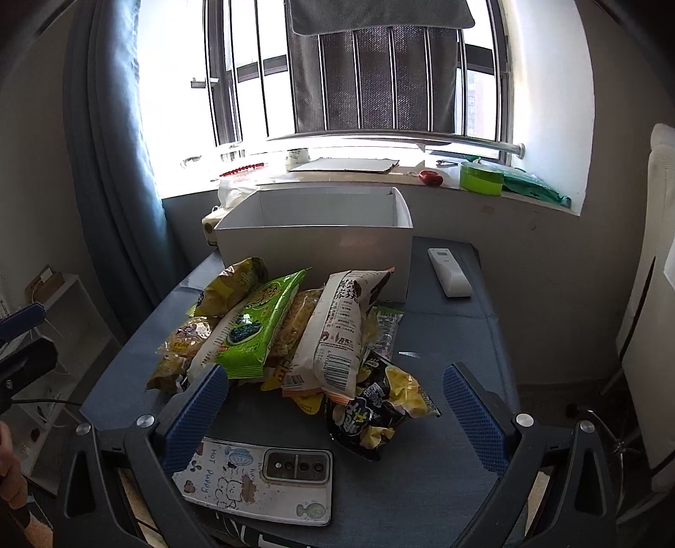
Q: depth of the blue-covered desk at pixel 455,337
[meters]
A: 0.310 m.
Q: Need depth of the white box at pixel 320,248 from the camera. [meters]
A: 0.337 m.
Q: What's the range from the camera to the point at 389,417? [meters]
A: 0.195 m.
Q: Give me the depth of the white remote at pixel 449,272. [meters]
A: 0.385 m.
Q: depth of the phone at pixel 261,480
[meters]
A: 0.177 m.
Q: I need to know if the point at 307,507 is closer than 0.4 m to the camera. (yes/no)
A: Yes.
Q: Which is further into the scene, the point at 404,286 or the point at 274,108?
A: The point at 274,108.
Q: The blue-covered desk at pixel 455,337 and the point at 317,242: distance? [meters]
A: 0.220 m.
